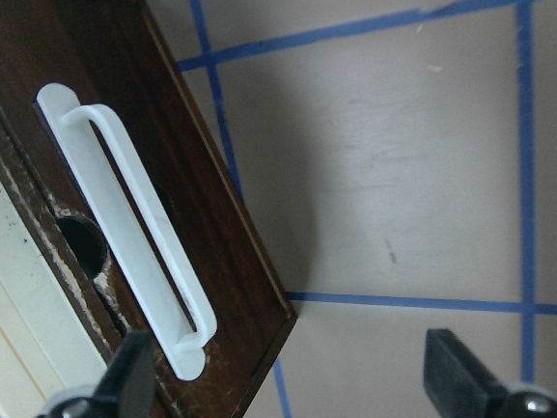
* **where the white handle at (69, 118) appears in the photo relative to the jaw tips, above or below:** Above
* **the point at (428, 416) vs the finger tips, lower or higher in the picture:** Lower
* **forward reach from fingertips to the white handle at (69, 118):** 12 cm
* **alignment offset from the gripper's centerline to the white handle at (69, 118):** Left: 12 cm, up: 8 cm
